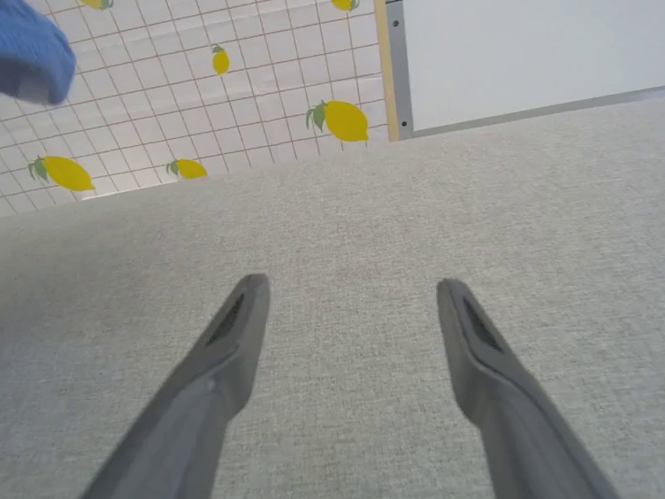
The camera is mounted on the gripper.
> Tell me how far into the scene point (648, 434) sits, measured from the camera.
The depth is 0.14 m.
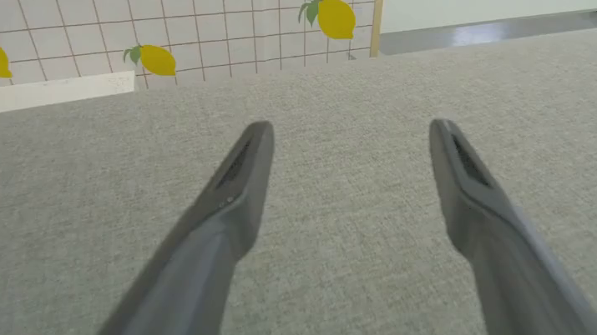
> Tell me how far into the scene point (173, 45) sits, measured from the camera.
The depth is 0.70 m.
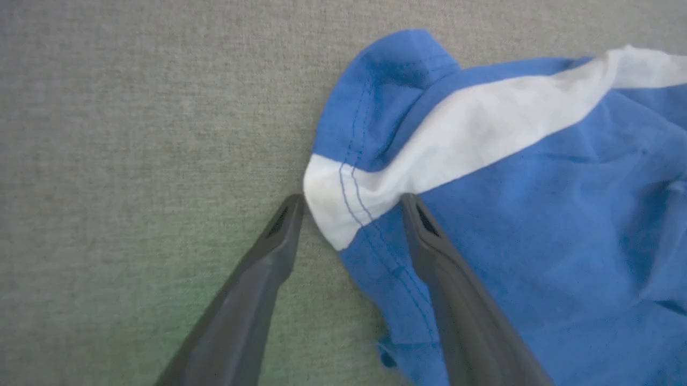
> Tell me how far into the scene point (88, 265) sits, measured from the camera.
The depth is 0.09 m.
